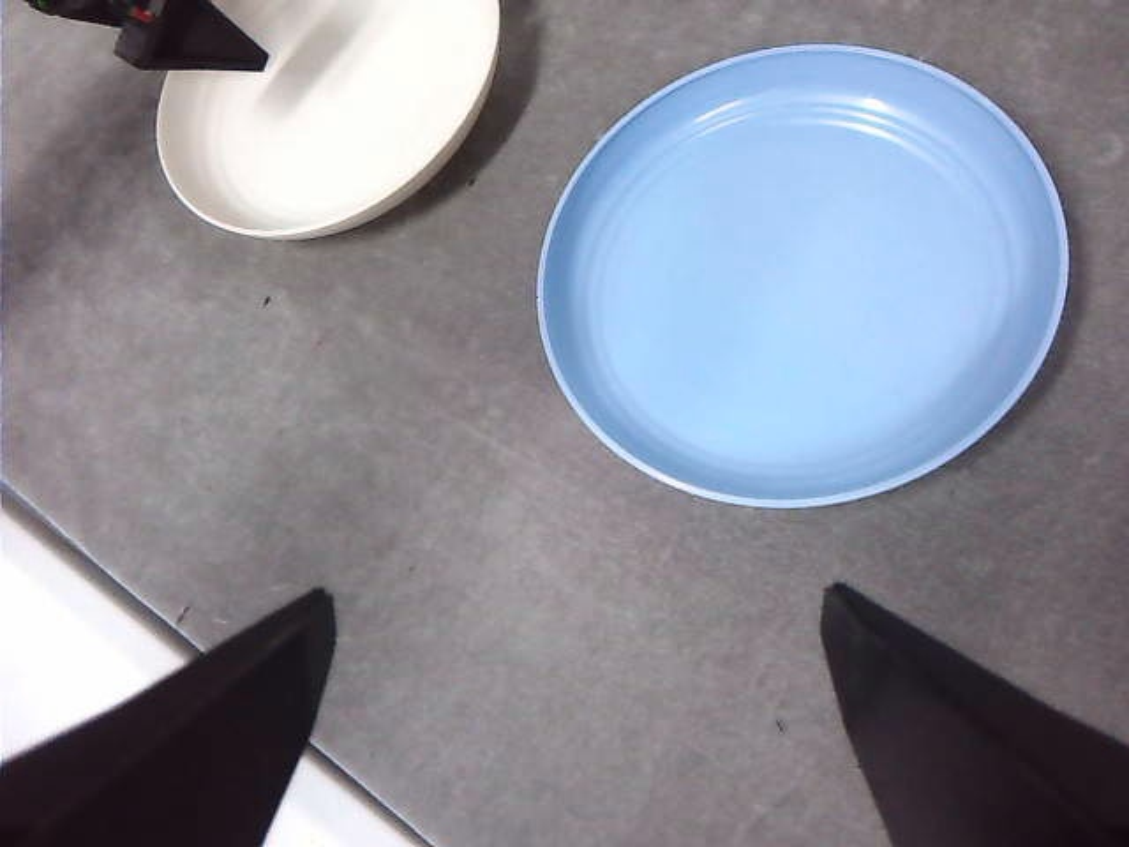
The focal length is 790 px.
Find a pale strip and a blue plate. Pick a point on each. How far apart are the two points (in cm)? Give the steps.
Pale strip: pixel (71, 636), depth: about 37.6 cm
Blue plate: pixel (803, 265), depth: about 33.0 cm
Gap across the image: about 37.1 cm
Depth gap = 37.6 - 33.0 = 4.6 cm
Distance = sqrt(gap across the image^2 + depth gap^2) = sqrt(37.1^2 + 4.6^2) = 37.4 cm
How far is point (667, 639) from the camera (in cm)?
30.5
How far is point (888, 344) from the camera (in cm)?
31.1
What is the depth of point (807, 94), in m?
0.344
